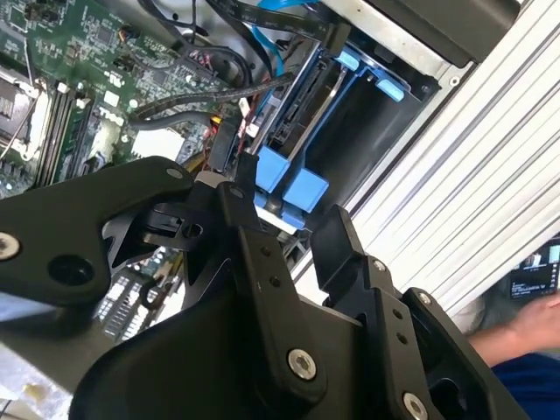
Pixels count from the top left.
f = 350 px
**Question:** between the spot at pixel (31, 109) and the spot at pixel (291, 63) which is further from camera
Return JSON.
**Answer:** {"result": "spot at pixel (31, 109)"}

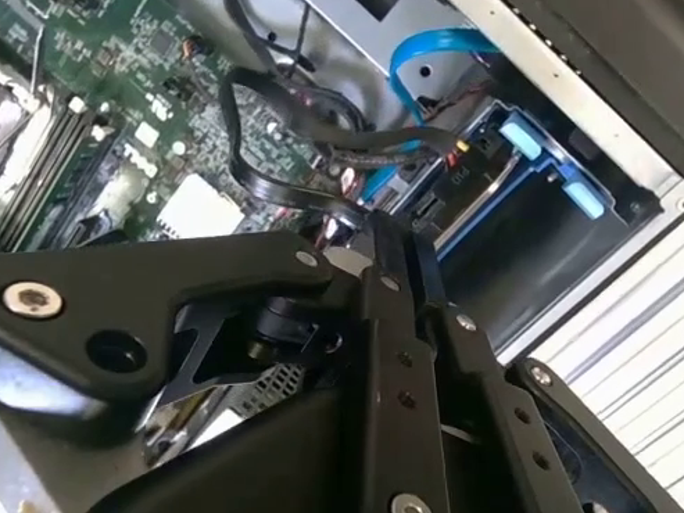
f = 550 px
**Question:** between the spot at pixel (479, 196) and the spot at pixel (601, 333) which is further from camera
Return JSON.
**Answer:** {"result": "spot at pixel (601, 333)"}

